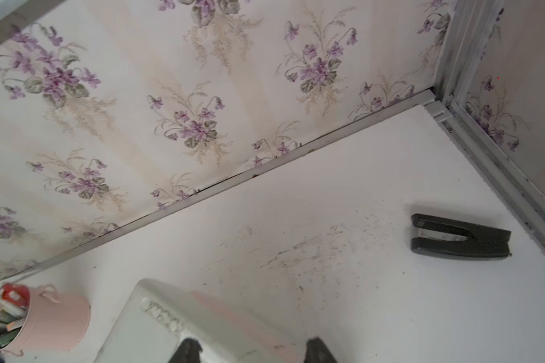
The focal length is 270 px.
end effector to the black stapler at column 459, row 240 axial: 23.8 cm
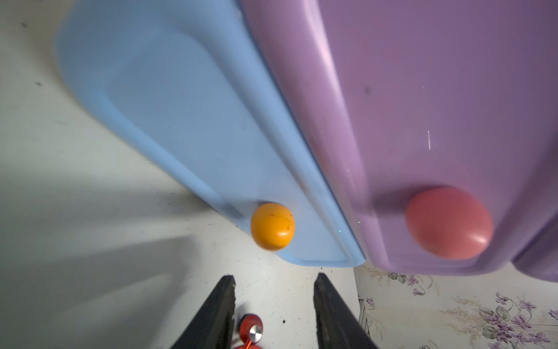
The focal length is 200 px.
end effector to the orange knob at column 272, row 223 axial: 1.3 cm
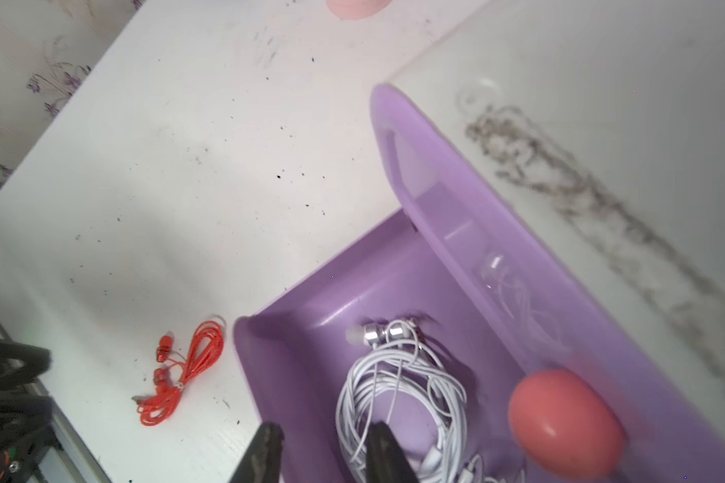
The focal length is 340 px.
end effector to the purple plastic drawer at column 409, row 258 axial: 12.7 cm
